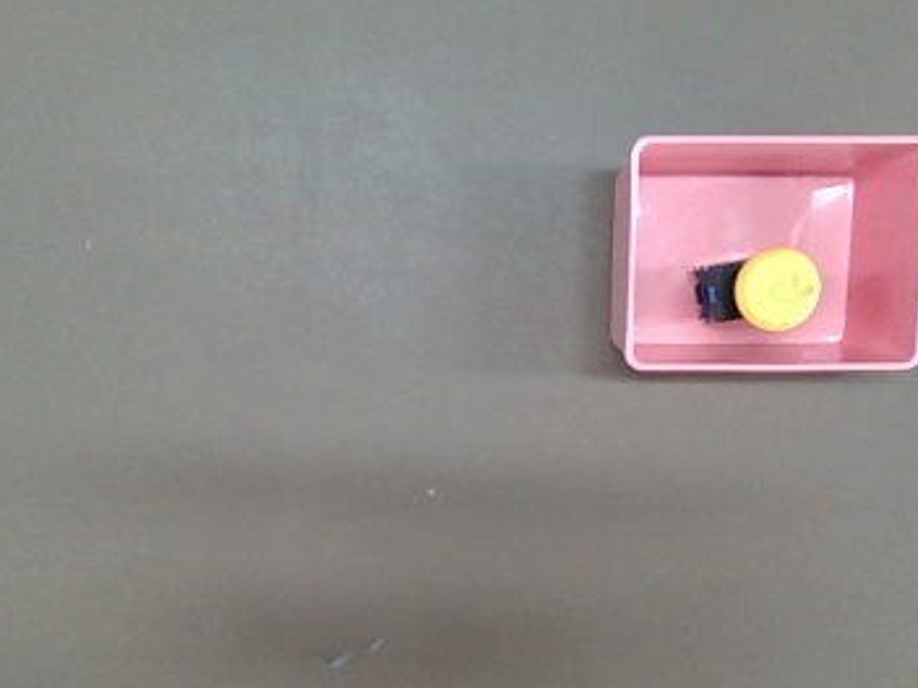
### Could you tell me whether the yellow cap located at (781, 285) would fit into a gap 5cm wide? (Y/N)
Y

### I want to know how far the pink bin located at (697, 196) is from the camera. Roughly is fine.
54cm

